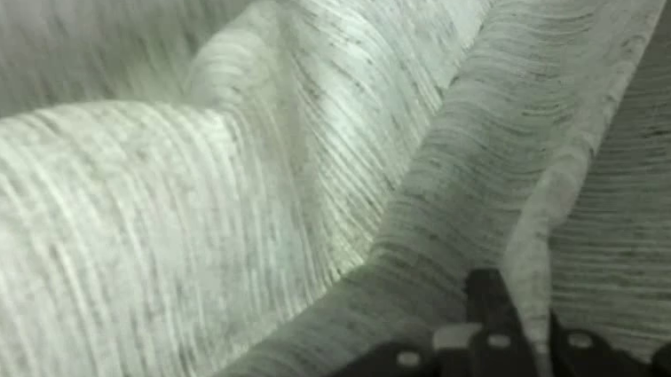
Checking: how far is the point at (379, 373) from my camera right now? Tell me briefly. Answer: Close to 114 mm.
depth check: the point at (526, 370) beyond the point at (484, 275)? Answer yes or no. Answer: no
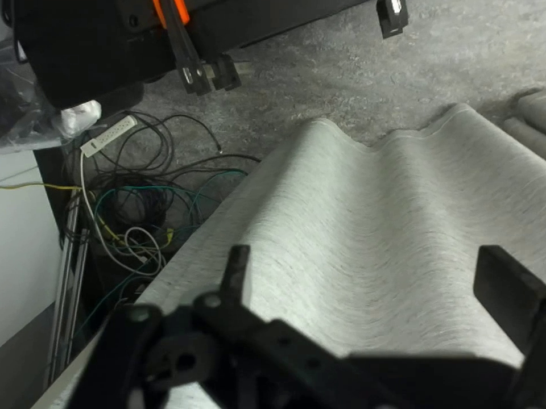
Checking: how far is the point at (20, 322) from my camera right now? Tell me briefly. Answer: Close to 1746 mm.
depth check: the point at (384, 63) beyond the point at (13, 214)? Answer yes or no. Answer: no
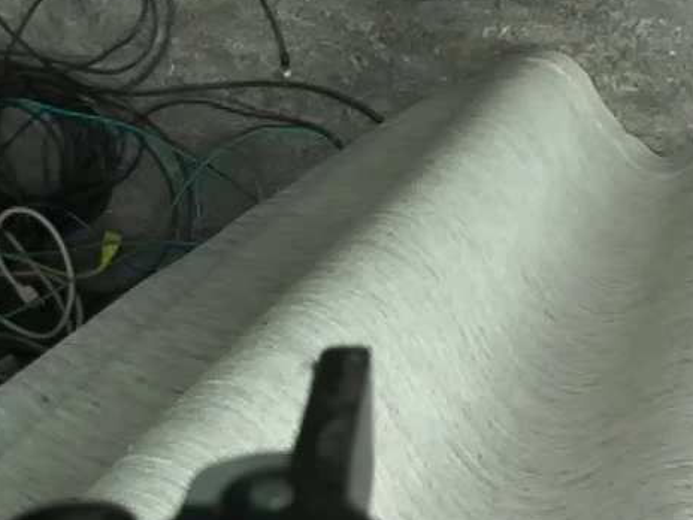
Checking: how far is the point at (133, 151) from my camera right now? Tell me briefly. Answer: Close to 2006 mm.
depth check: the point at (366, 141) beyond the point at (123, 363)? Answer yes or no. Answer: yes
